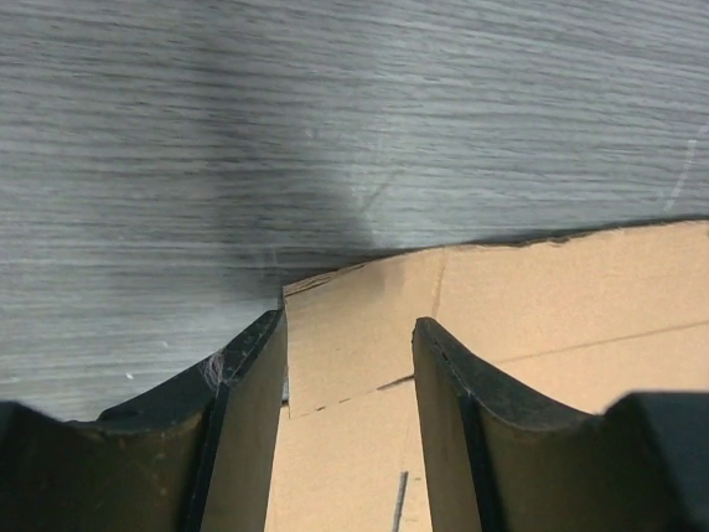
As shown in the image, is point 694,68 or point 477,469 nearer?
point 477,469

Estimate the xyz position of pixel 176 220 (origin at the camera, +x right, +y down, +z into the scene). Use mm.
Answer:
(-50, -13, 135)

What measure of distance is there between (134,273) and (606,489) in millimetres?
131

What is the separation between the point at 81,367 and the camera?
0.490 feet

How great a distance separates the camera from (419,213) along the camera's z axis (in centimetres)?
15.9

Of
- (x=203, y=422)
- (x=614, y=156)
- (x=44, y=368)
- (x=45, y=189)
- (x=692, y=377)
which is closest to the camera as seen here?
(x=203, y=422)

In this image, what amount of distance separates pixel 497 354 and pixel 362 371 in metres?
0.059

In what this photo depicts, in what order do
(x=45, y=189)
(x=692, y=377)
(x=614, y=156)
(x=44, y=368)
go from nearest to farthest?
1. (x=45, y=189)
2. (x=44, y=368)
3. (x=614, y=156)
4. (x=692, y=377)

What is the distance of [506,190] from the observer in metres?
0.165

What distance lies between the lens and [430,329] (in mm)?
126

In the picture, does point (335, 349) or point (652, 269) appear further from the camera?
point (652, 269)

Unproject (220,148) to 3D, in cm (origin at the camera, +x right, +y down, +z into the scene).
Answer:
(-3.6, -3.1, 12.9)

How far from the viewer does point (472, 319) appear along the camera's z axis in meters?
0.187

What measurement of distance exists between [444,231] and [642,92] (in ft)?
0.266

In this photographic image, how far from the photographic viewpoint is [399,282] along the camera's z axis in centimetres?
16.8

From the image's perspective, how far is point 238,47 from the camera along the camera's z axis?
118 millimetres

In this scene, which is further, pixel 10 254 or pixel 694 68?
pixel 694 68

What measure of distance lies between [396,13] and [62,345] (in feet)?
0.440

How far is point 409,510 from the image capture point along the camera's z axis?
0.238 meters

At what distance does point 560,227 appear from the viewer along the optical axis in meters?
0.181

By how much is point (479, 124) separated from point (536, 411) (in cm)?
10.1

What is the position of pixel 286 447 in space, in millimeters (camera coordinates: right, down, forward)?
(-26, 71, 189)

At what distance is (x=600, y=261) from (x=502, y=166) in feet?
0.223
